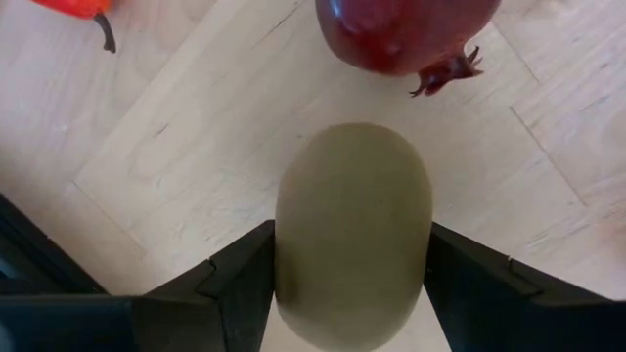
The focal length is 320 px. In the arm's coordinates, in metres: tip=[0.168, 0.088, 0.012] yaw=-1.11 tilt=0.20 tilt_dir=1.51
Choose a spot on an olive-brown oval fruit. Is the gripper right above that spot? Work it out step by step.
Olive-brown oval fruit: at (352, 230)
Where the gripper would land: (344, 231)
Offset right in the image ≈ 0.004 m
Offset up in the image ≈ 0.012 m
Image right, in the arm's axes = (cos(yaw), sin(yaw)) = (cos(-1.11), sin(-1.11)) = (0.445, -0.896)
Image up, in the arm's axes = (-sin(yaw), cos(yaw)) = (0.896, 0.445)
Move = offset right × image right + offset up × image up = 0.004 × (0.445, -0.896) + 0.012 × (0.896, 0.445) = (0.013, 0.002) m
New position = tip + move = (0.168, 0.088) + (0.013, 0.002) = (0.181, 0.090) m
Length of the move = √(0.013² + 0.002²) = 0.013 m
Lined up (within 0.02 m)? 0.013 < 0.02, so yes
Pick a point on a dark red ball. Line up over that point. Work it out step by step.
Dark red ball: at (406, 34)
Where the gripper would land: (344, 231)
Offset right in the image ≈ 0.014 m
Offset up in the image ≈ 0.059 m
Image right, in the arm's axes = (cos(yaw), sin(yaw)) = (cos(-1.11), sin(-1.11)) = (0.445, -0.896)
Image up, in the arm's axes = (-sin(yaw), cos(yaw)) = (0.896, 0.445)
Move = offset right × image right + offset up × image up = 0.014 × (0.445, -0.896) + 0.059 × (0.896, 0.445) = (0.059, 0.014) m
New position = tip + move = (0.168, 0.088) + (0.059, 0.014) = (0.227, 0.102) m
Length of the move = √(0.059² + 0.014²) = 0.061 m
Lined up already (within 0.02 m)? 0.061 ≥ 0.02, so no
